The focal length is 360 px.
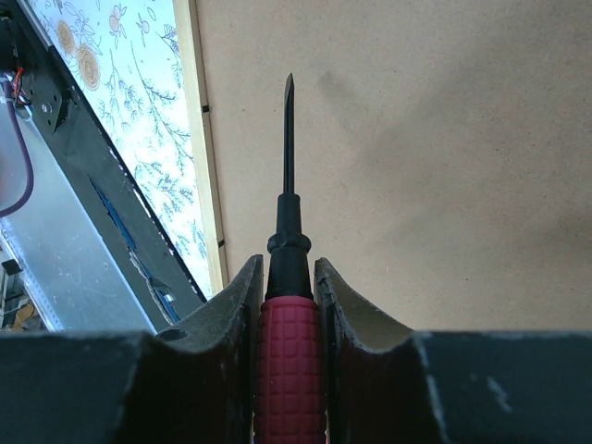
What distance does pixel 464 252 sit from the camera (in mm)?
169

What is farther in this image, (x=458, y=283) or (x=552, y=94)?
(x=458, y=283)

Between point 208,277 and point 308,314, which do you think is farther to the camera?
point 208,277

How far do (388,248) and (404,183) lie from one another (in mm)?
37

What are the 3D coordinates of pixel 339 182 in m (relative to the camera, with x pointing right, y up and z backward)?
(0.025, 0.022, -0.197)

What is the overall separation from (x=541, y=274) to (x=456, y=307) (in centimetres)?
4.2

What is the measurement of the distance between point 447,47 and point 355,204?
84mm

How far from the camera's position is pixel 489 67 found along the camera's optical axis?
0.457ft

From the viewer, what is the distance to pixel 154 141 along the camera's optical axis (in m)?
0.302

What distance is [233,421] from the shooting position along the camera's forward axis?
0.223 ft

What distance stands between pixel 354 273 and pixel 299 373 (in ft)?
0.375

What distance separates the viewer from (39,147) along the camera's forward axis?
1.462 feet

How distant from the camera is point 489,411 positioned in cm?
3.0

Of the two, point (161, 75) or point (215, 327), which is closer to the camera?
point (215, 327)

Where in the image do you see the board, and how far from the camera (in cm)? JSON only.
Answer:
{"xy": [416, 158], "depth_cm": 16.8}

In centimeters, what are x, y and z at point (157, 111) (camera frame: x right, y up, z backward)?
(-10.9, 8.9, -28.7)

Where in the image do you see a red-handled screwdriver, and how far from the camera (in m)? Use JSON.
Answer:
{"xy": [289, 361], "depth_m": 0.104}

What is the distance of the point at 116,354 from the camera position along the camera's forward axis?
33 mm

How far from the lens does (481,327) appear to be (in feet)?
0.580
